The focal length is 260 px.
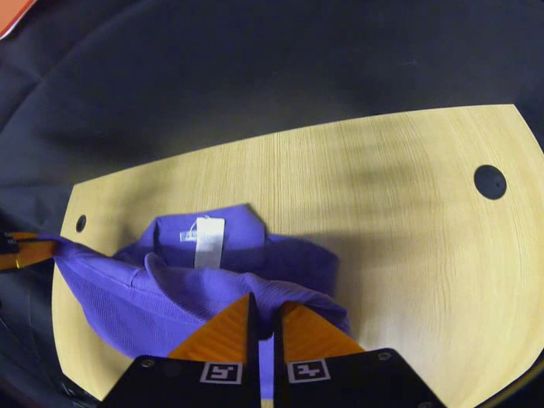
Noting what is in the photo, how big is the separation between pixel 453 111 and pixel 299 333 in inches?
16.31

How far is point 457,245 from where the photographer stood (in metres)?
0.239

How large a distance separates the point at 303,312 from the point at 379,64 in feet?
0.914

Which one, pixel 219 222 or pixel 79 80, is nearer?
pixel 79 80

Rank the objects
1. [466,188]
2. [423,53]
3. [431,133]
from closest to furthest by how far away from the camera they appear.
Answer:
[423,53]
[466,188]
[431,133]

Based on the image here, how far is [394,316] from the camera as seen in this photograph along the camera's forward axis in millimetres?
233

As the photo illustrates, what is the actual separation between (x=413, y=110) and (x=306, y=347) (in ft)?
1.276

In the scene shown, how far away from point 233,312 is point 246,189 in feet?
0.908

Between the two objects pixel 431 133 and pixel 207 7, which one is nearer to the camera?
pixel 207 7

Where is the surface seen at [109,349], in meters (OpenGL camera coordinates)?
(-0.313, -0.339, -0.334)

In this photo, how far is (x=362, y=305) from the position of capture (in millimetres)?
254

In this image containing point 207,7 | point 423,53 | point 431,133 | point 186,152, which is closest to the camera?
point 207,7

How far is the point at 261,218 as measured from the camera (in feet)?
1.150

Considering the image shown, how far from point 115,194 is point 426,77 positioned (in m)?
0.655

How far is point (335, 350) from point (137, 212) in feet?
1.565

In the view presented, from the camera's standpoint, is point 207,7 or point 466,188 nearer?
point 207,7

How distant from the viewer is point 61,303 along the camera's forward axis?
439 mm

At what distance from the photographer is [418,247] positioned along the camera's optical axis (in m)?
0.259

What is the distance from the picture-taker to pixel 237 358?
8.1 centimetres

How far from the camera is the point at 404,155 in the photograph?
0.310m

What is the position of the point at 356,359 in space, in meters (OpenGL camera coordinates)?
(0.032, -0.064, -0.070)

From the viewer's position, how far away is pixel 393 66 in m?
0.219

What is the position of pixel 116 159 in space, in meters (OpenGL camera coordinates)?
(-0.329, 0.104, -0.446)
